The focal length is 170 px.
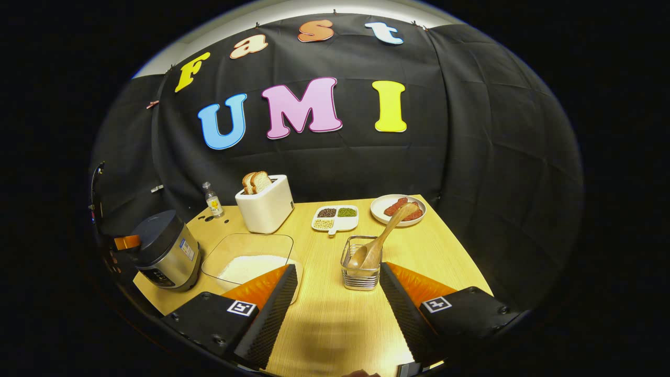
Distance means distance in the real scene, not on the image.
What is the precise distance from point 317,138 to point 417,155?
51.8 cm

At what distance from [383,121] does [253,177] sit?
0.629 m

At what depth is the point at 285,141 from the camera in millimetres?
715

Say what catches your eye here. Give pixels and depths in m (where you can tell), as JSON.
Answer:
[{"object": "wooden table", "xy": [324, 324]}, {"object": "small bottle", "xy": [211, 200], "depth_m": 0.610}, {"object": "wooden spoon", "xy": [395, 220], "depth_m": 0.281}, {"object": "wire chopstick holder", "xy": [360, 266]}, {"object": "cooker", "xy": [165, 251]}, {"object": "white toaster", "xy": [265, 206], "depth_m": 0.490}]

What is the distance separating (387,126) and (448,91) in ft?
1.657

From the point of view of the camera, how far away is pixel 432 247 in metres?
0.379

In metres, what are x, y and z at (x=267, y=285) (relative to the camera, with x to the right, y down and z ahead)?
(-0.051, 0.078, 0.099)

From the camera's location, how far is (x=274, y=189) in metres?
0.539

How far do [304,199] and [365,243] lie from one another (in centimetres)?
55.4

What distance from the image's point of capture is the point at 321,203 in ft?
2.351

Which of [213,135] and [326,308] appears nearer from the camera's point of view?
[326,308]

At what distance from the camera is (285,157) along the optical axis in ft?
2.440

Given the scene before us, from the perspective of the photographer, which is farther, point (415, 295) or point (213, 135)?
point (213, 135)

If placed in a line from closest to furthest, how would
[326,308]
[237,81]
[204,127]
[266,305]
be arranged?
[266,305]
[326,308]
[237,81]
[204,127]

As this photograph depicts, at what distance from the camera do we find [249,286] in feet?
0.299

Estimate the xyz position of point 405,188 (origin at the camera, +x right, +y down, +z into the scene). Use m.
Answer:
(0.374, -0.027, 0.842)

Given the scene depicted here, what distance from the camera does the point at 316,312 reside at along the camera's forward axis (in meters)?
0.244

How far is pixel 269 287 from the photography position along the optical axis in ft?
0.313
